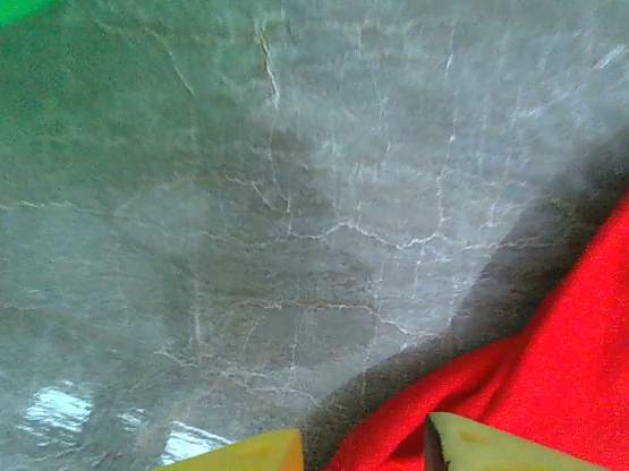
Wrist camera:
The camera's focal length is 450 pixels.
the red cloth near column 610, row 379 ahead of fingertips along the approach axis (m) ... 0.033
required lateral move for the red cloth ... right
